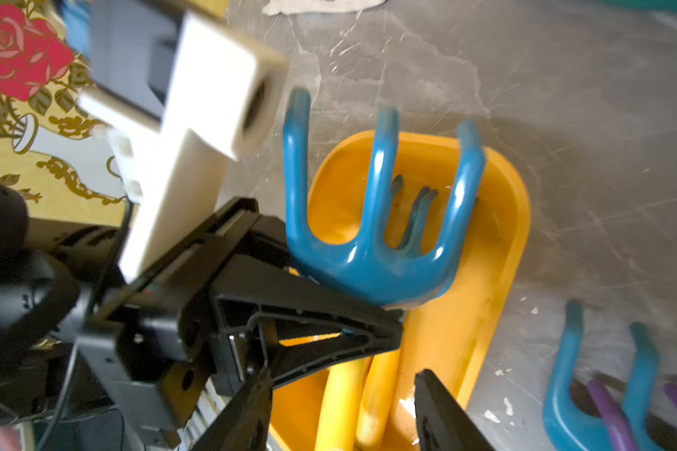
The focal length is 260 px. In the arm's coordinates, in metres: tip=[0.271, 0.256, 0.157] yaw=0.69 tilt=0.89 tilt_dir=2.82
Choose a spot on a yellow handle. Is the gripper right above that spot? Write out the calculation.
Yellow handle: at (339, 411)
Where the gripper would land: (437, 342)
Offset right in the picture ≈ -0.051 m
Offset up in the picture ≈ -0.038 m
Picture right, in the arm's axes = (cos(yaw), sin(yaw)) = (cos(0.69), sin(0.69)) = (0.771, 0.637)
Picture up, in the arm's axes = (-sin(yaw), cos(yaw)) = (-0.637, 0.771)
Move = offset right * picture right + offset up * picture up = -0.051 * (0.771, 0.637) + (-0.038) * (-0.637, 0.771) = (-0.015, -0.062) m
Goal = tip + move = (0.271, 0.256) + (-0.015, -0.062) = (0.256, 0.194) m
Distance to move = sqrt((-0.015)^2 + (-0.062)^2) = 0.064 m
Lined up (within 0.02 m)? 0.064 >= 0.02, so no
